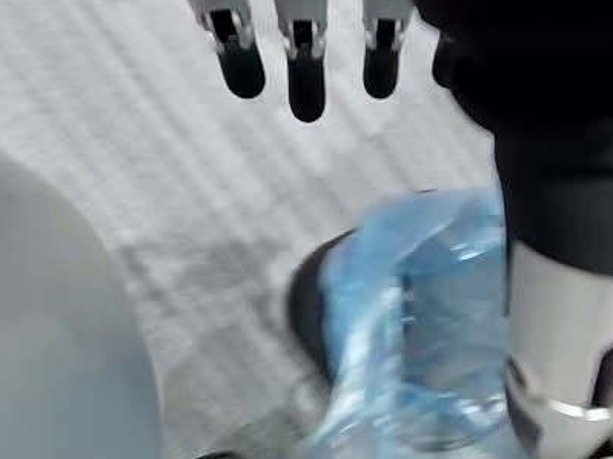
The estimated depth of the surface at x=203, y=13 from the camera is 14 cm.
The surface at x=203, y=13 and the surface at x=238, y=180 sit about 46 cm from each other.
In the real scene, the surface at x=341, y=157 and the surface at x=314, y=91 are separated by 47 cm, point to point.
The surface at x=226, y=192 and the surface at x=314, y=91 differ in depth, and the closer of them is the surface at x=314, y=91.
From the surface at x=226, y=192 to the surface at x=364, y=186 it is 19 cm.
Seen from the camera, the surface at x=364, y=186 lies further off than the surface at x=232, y=85 by about 46 cm.
The camera is separated from the surface at x=341, y=157 by 64 cm.
The distance from the camera to the surface at x=238, y=180 is 60 cm.
